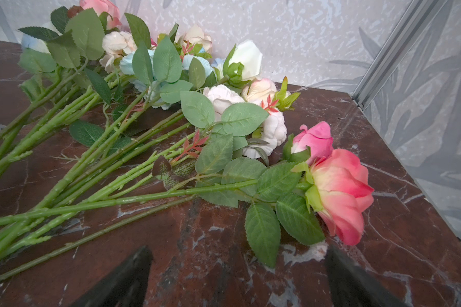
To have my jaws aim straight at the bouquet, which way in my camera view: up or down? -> up
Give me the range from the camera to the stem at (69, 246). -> 0.14 m
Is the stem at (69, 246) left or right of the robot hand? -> left
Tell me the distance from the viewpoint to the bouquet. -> 0.27 m
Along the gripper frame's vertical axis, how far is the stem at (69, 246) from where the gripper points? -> 0.04 m down
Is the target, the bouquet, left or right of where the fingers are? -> left
